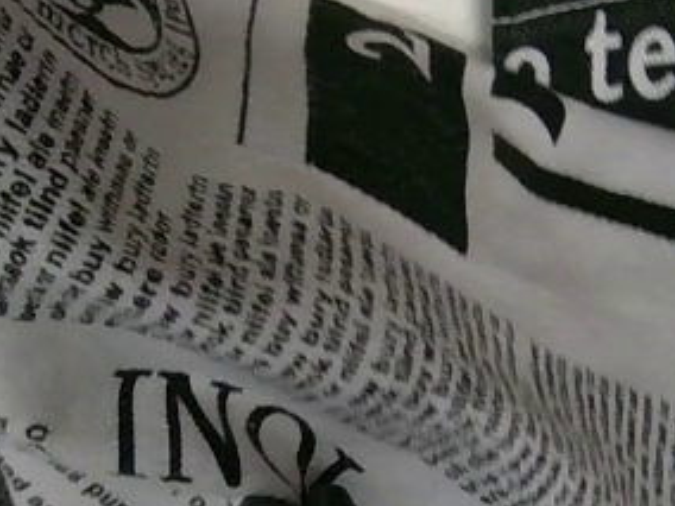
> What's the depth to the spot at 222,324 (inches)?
Approximately 5.6 inches
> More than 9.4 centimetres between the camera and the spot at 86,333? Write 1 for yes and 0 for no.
1
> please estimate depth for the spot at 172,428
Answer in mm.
Approximately 143 millimetres
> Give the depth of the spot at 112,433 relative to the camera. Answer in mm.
Approximately 142 millimetres
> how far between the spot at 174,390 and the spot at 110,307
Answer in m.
Approximately 0.016 metres
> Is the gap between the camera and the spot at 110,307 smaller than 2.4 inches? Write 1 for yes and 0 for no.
0
